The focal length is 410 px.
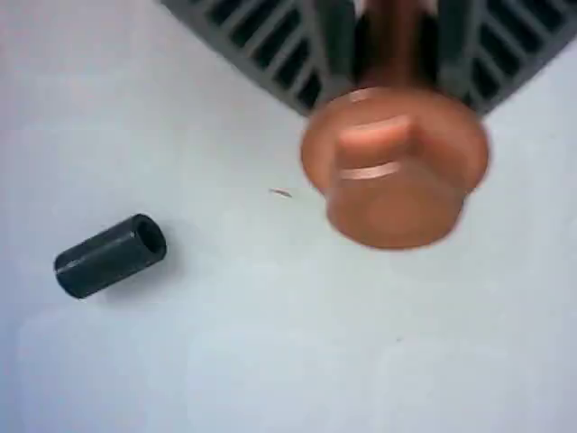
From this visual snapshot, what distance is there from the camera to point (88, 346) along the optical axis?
0.248 meters

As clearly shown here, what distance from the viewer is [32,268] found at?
0.244 meters

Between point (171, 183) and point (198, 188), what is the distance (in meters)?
0.017

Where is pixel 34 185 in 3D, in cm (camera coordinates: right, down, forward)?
(-14.6, -1.5, 24.6)

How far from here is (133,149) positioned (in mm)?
258

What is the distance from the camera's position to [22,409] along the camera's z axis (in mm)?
239

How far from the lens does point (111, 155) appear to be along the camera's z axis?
0.255 m

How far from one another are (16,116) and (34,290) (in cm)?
10.4

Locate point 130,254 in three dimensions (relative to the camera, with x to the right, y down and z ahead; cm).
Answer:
(-8.4, 2.5, 23.2)

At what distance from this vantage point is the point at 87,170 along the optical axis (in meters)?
0.252

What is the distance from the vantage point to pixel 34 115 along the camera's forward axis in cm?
24.7

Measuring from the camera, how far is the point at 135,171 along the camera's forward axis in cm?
25.8

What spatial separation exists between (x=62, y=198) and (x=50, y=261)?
0.038m
